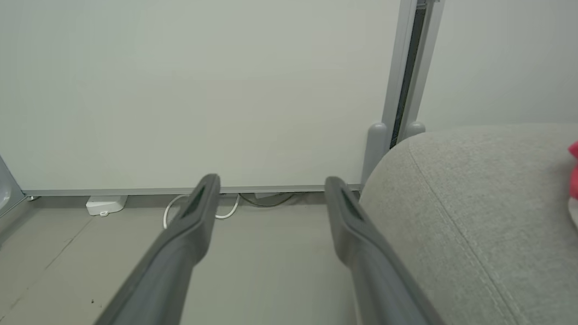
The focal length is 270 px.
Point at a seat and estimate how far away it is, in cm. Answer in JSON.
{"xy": [473, 205], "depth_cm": 19.9}
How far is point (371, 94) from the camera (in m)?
0.550
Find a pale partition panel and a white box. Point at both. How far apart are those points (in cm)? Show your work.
Pale partition panel: at (173, 84), depth ≈ 55.5 cm
White box: at (104, 205), depth ≈ 74.3 cm
Gap across the image ≈ 38.3 cm
Depth gap = 74.3 - 55.5 = 18.8 cm
Total distance = √(gap across the image² + depth gap²) = √(38.3² + 18.8²) = 42.7 cm
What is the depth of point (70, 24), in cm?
49.7
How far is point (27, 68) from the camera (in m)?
0.544
